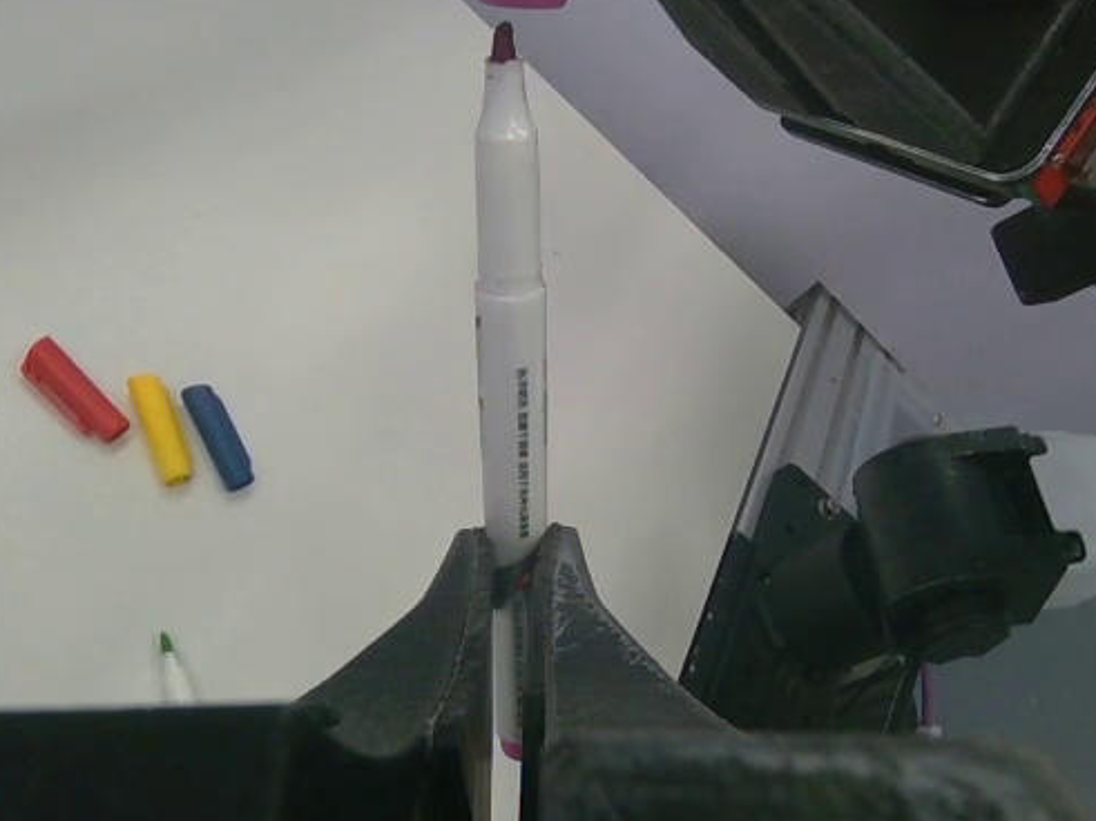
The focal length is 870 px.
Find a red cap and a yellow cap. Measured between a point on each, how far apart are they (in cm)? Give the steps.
Red cap: pixel (50, 371), depth ≈ 29.5 cm
Yellow cap: pixel (152, 404), depth ≈ 31.0 cm
Offset across the image ≈ 3.1 cm
Depth offset = 31.0 − 29.5 = 1.5 cm
Total distance = √(offset across the image² + depth offset²) = √(3.1² + 1.5²) = 3.4 cm
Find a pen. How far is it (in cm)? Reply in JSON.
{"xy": [510, 295], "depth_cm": 11.4}
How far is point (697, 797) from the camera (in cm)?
3.6
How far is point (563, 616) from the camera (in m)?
0.102
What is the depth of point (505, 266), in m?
0.112
